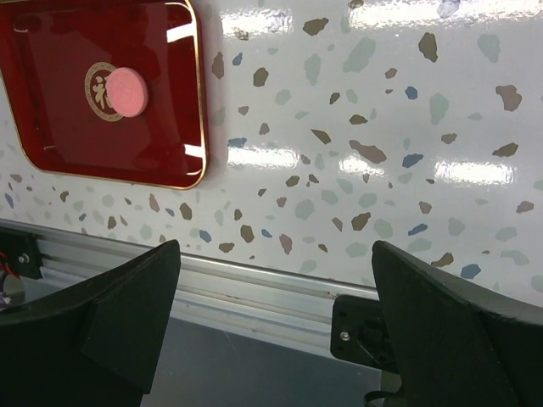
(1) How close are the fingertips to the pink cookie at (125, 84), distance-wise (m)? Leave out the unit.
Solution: 0.251
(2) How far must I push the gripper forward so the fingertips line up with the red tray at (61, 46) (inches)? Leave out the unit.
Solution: 9.9
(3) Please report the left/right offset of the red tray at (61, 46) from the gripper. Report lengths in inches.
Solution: left: 8.4
